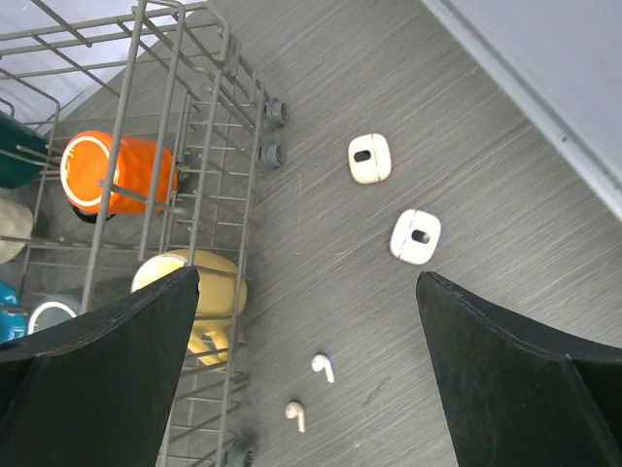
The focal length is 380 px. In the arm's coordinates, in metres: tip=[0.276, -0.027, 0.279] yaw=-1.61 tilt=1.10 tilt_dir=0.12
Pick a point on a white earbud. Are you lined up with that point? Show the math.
White earbud: pixel (321, 362)
Spot straight below the gripper: (386, 299)
Offset right in the image ≈ -0.067 m
Offset up in the image ≈ -0.064 m
Image right, in the arm's axes = (cos(yaw), sin(yaw)) = (cos(-1.61), sin(-1.61)) = (-0.039, -0.999)
Image up, in the arm's axes = (-sin(yaw), cos(yaw)) = (0.999, -0.039)
Move = offset right × image right + offset up × image up = -0.067 × (-0.039, -0.999) + (-0.064) × (0.999, -0.039) = (-0.061, 0.069) m
New position = tip + move = (0.276, -0.027) + (-0.061, 0.069) = (0.215, 0.042) m
Length of the move = √((-0.061)² + 0.069²) = 0.092 m
Lined up (within 0.02 m)? 0.092 ≥ 0.02, so no
